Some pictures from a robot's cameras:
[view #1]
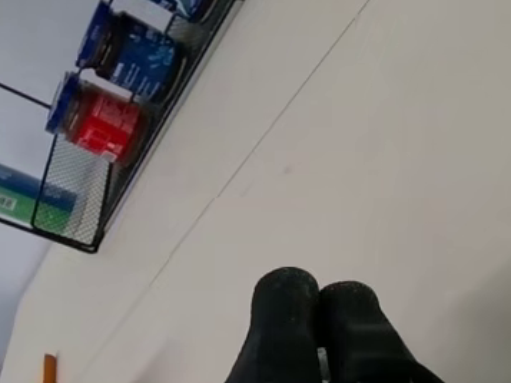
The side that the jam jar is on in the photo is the left.
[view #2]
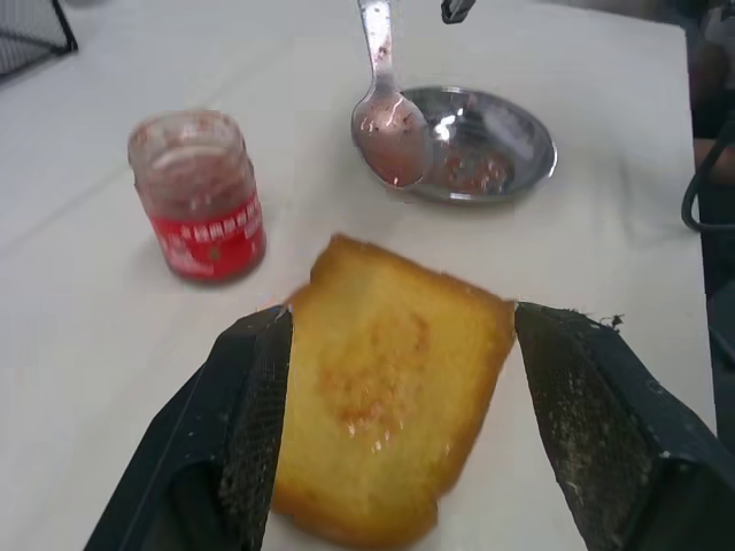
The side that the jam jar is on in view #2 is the left.
